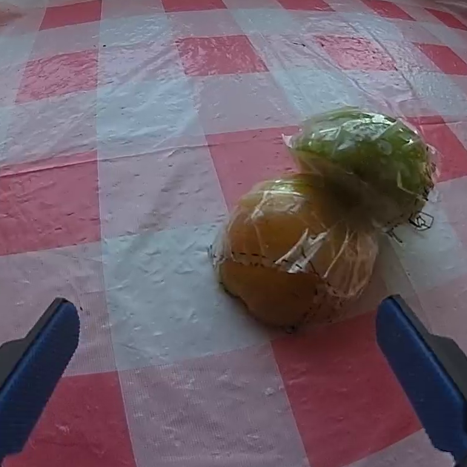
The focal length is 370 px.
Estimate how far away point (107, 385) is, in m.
0.115
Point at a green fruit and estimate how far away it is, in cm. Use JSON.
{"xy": [383, 168], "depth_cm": 11.8}
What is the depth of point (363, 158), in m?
0.119
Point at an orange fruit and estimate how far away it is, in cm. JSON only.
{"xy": [289, 255], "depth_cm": 12.3}
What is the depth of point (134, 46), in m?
0.252
